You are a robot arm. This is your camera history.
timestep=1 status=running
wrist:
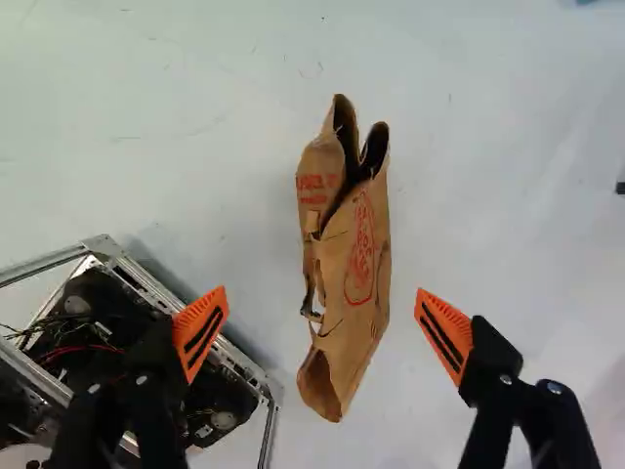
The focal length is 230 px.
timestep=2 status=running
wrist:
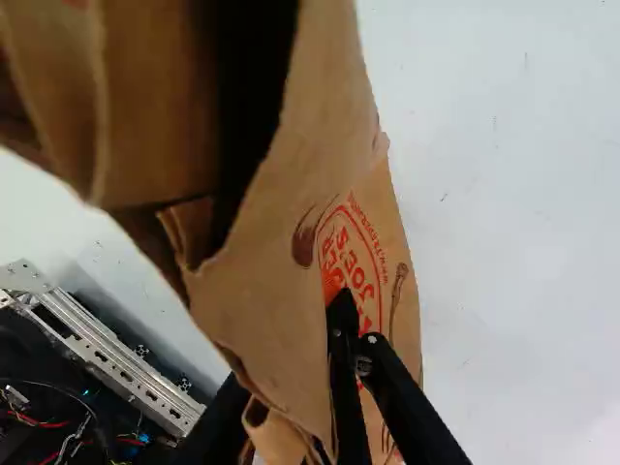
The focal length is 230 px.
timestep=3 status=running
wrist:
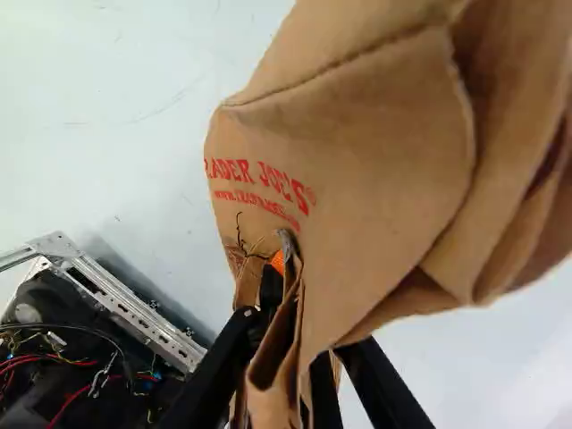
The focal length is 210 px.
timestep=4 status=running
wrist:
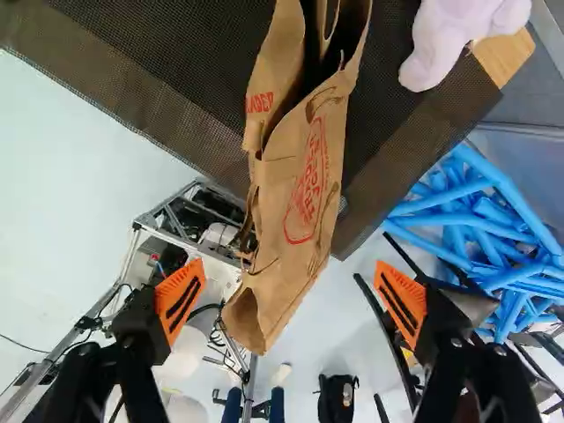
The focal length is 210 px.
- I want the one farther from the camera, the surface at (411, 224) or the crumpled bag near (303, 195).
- Looks like the surface at (411, 224).
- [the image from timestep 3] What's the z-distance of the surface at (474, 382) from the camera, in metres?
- I'd estimate 0.567 m.
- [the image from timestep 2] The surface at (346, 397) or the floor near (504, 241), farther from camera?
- It would be the floor near (504, 241).
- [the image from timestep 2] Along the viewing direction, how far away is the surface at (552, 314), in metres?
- Close to 0.400 m.
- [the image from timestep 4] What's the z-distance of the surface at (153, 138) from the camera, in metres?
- Estimated at 0.434 m.
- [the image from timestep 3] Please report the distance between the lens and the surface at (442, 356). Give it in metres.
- It's roughly 0.536 m from the lens.
